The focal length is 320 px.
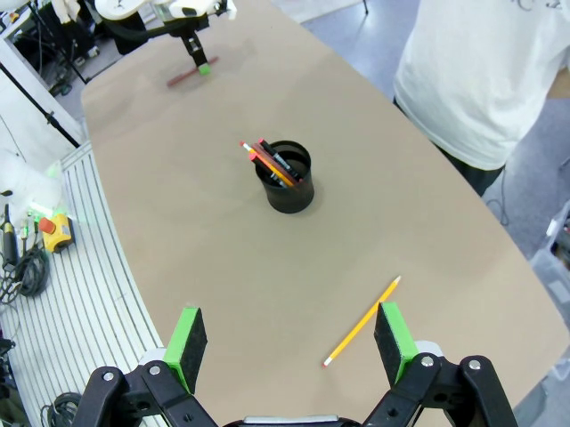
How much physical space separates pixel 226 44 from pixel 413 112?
1.625ft

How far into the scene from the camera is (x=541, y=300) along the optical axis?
427 millimetres

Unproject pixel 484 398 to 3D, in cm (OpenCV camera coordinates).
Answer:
(5.8, 5.1, 7.1)

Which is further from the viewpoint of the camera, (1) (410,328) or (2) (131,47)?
(2) (131,47)

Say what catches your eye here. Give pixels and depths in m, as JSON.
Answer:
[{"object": "bare brown table", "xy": [204, 267], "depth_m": 0.532}]

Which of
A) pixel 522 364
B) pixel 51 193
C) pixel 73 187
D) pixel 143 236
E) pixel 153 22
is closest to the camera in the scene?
pixel 522 364

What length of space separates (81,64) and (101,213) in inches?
100.84

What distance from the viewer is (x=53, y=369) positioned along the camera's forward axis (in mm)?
619

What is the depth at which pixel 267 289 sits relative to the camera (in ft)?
1.660

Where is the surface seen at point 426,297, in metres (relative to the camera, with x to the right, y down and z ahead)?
(0.223, 0.122, 0.467)

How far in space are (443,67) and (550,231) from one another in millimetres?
1288

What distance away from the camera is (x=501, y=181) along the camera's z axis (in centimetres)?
148.9

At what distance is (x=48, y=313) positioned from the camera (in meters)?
0.678

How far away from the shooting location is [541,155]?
4.963 feet

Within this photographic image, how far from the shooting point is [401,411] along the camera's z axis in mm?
73

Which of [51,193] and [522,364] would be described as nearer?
[522,364]

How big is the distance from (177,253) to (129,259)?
10.3 centimetres

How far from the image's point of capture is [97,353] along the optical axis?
629mm
